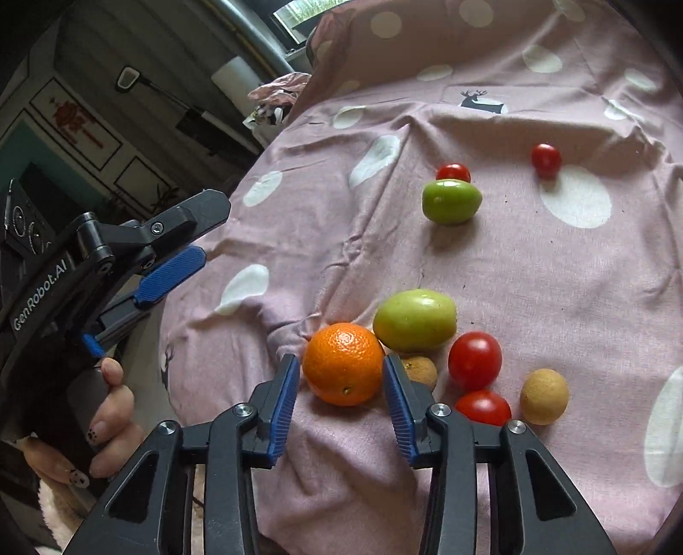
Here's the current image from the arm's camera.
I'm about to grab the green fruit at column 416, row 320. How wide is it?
Approx. 4.5 cm.

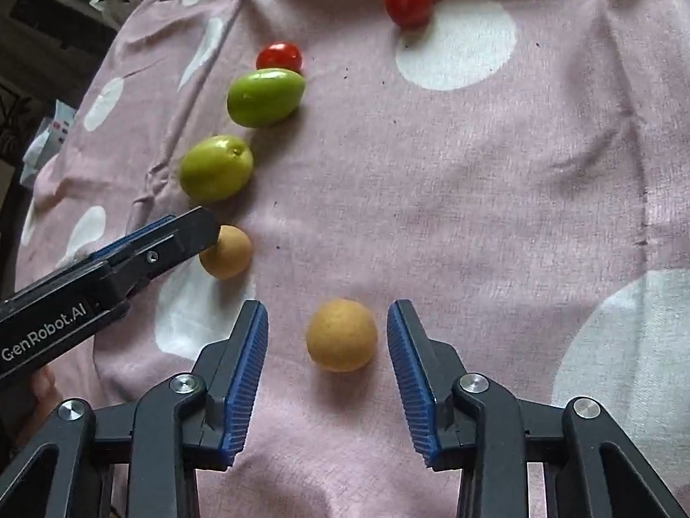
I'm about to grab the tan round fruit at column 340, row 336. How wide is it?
Approx. 2.6 cm.

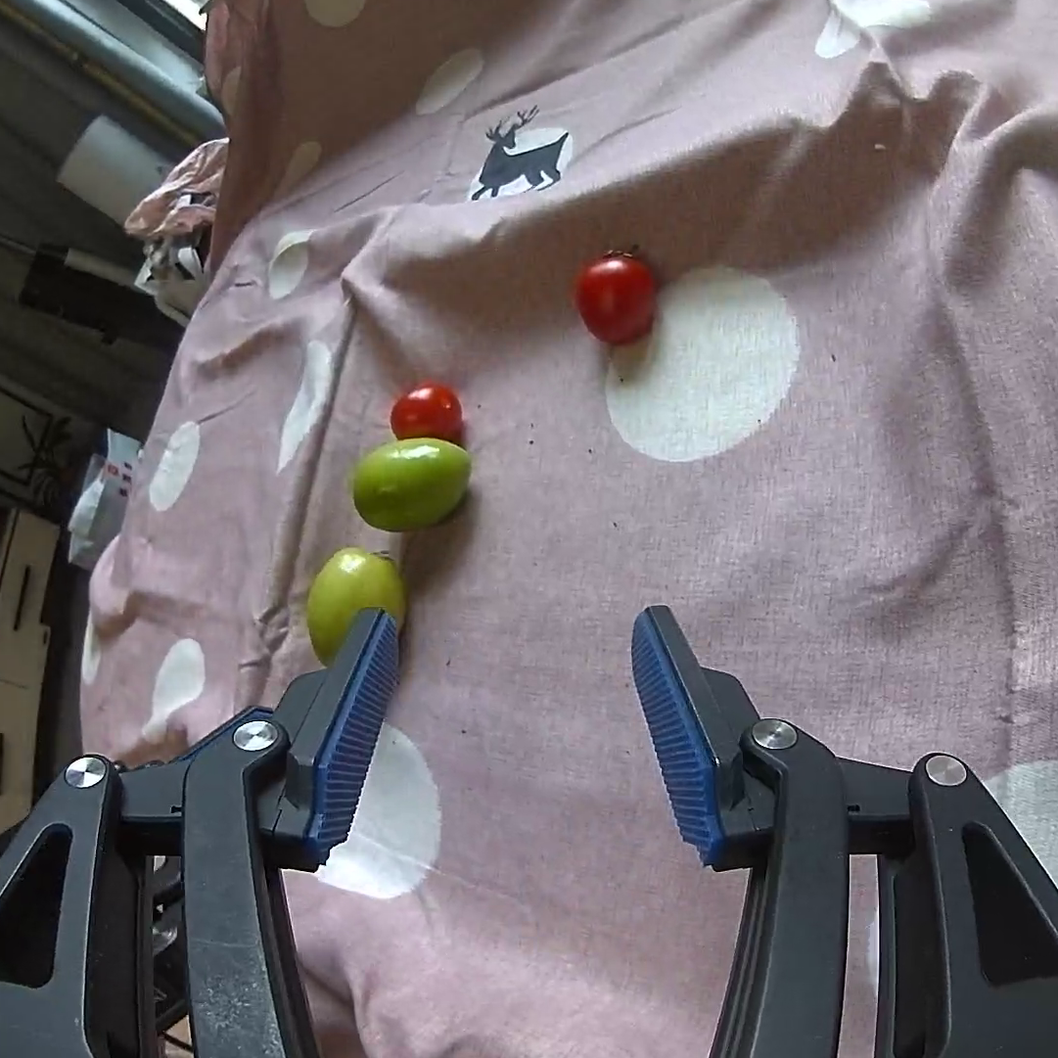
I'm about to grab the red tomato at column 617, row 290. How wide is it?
Approx. 2.7 cm.

